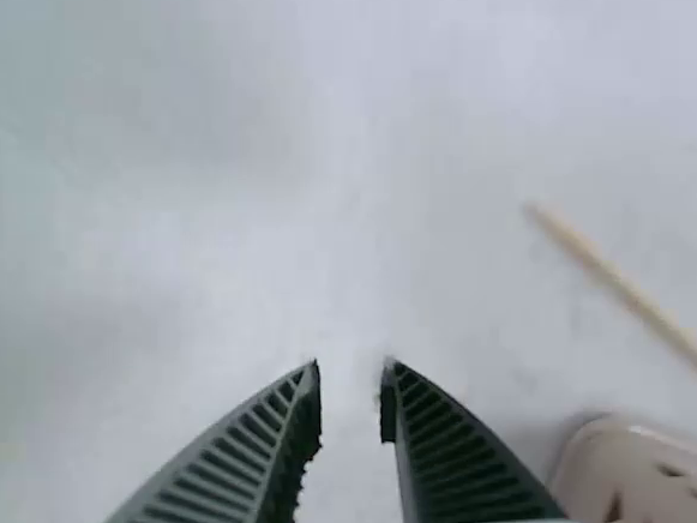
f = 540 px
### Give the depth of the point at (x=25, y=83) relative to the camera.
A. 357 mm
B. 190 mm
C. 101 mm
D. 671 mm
B

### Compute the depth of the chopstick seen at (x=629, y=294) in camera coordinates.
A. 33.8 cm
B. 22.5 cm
B

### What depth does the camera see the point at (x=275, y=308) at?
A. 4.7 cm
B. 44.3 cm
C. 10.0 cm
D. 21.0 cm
D

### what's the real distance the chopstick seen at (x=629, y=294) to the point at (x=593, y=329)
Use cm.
2.0 cm

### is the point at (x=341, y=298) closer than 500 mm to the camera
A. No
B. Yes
B

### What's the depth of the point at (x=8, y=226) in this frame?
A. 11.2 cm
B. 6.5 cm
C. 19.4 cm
C

